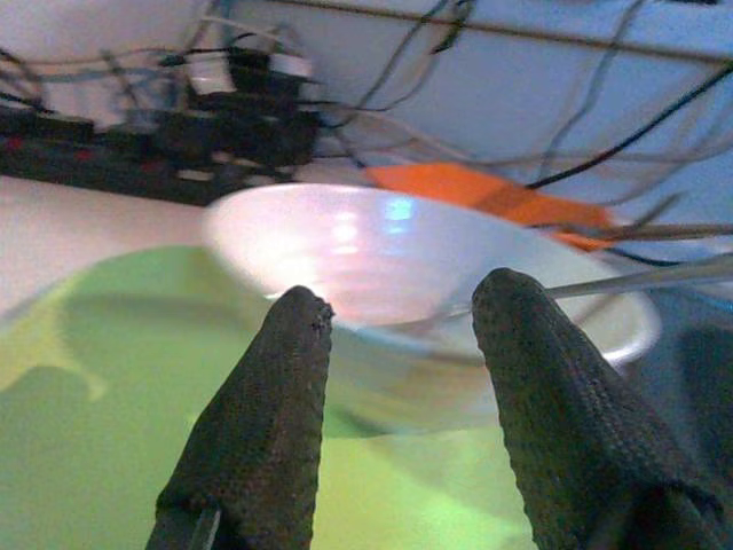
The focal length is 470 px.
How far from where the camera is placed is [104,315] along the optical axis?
20.5 cm

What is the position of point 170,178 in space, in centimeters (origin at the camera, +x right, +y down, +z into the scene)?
(-16.5, -8.2, 38.2)

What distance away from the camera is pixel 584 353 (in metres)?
0.069

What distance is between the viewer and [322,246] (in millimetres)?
213

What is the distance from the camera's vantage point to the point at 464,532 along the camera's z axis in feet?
0.449

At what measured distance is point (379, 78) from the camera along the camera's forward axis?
57.9 centimetres

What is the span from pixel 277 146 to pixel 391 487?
0.476m

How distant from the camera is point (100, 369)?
6.96 inches

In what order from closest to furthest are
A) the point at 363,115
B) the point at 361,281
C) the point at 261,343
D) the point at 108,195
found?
the point at 261,343 < the point at 361,281 < the point at 108,195 < the point at 363,115

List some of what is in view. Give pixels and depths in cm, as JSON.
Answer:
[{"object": "bowl", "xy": [425, 259], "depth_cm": 22.4}]

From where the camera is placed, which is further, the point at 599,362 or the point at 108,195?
the point at 108,195

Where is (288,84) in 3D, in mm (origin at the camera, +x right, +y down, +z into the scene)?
(-94, -227, 540)

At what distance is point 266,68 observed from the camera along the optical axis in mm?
547

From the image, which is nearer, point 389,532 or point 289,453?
point 289,453

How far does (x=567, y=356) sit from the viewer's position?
2.68 inches

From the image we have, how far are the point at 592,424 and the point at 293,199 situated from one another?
17.0cm

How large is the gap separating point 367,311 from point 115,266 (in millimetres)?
138

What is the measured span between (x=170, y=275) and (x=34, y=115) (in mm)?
259
